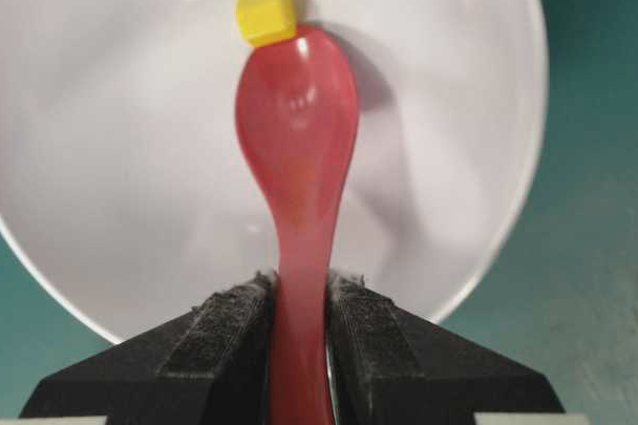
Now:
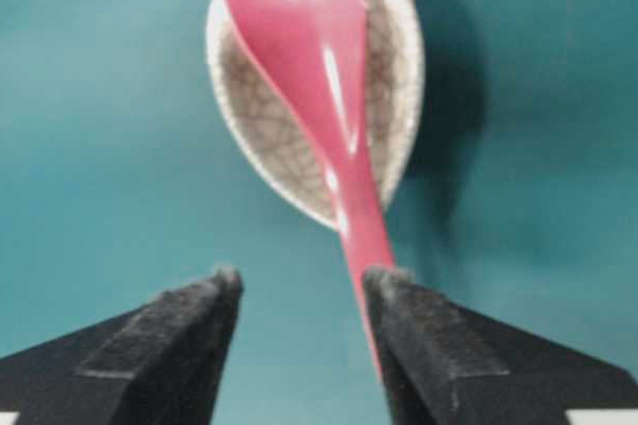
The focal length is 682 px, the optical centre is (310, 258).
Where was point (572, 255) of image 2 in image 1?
out of view
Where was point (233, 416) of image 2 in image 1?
out of view
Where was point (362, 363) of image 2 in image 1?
out of view
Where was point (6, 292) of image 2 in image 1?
out of view
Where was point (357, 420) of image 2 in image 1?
out of view
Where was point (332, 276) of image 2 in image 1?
out of view
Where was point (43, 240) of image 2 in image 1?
out of view
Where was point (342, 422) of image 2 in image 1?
out of view
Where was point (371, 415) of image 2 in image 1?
out of view
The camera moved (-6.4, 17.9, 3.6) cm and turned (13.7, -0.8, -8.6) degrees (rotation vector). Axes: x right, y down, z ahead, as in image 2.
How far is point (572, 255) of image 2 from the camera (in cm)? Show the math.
In image 1: out of view, so can't triangulate
Depth ≈ 20.7 cm
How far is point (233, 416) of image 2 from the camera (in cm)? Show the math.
In image 1: out of view, so can't triangulate
Depth ≈ 24.4 cm
